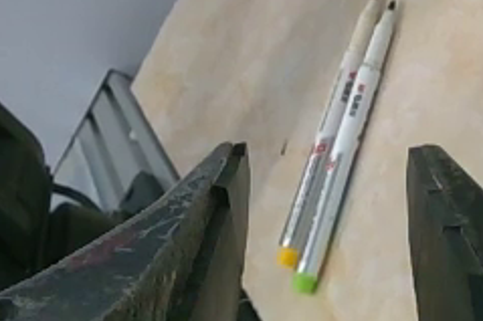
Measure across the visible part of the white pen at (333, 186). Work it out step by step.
Physical span: about 13.3 cm
Opposite edges: (301, 292), (390, 0)
Span in pixels = sqrt((390 - 301)^2 + (292 - 0)^2) = 305 px
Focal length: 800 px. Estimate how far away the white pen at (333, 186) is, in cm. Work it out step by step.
Distance = focal length * physical span / span in pixels = 800 * 13.3 / 305 = 34.9 cm
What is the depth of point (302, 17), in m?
0.443
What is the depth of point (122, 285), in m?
0.084
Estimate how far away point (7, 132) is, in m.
0.383
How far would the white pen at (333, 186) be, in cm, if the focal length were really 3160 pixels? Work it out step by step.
Distance = focal length * physical span / span in pixels = 3160 * 13.3 / 305 = 137.8 cm
